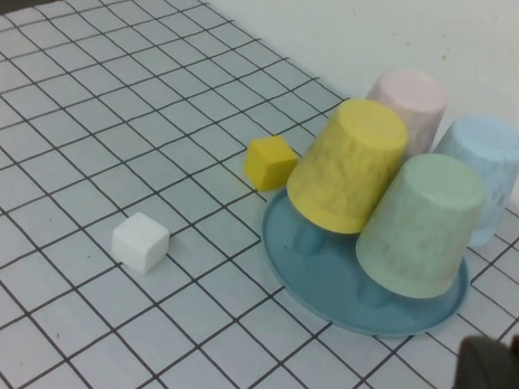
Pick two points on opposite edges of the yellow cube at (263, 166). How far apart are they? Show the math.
True size ≈ 4.8 cm
Endpoints: (250, 178), (289, 145)
Size in pixels = √((289 - 250)² + (178 - 145)²) = 51 px
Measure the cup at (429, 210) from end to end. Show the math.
True size ≈ 10.3 cm
Endpoints: (390, 289), (456, 159)
Size in pixels = √((456 - 390)² + (289 - 159)²) = 146 px
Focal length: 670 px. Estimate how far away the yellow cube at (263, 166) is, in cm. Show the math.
Depth = focal length · true size / size in pixels = 670 · 4.8 / 51 = 63.1 cm
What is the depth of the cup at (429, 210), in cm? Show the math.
Depth = focal length · true size / size in pixels = 670 · 10.3 / 146 = 47.3 cm
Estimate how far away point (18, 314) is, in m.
0.482
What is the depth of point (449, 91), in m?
0.684
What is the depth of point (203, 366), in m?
0.479
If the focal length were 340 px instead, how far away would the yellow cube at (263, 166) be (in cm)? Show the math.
Depth = focal length · true size / size in pixels = 340 · 4.8 / 51 = 32.0 cm
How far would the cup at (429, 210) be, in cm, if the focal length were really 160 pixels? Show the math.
Depth = focal length · true size / size in pixels = 160 · 10.3 / 146 = 11.3 cm
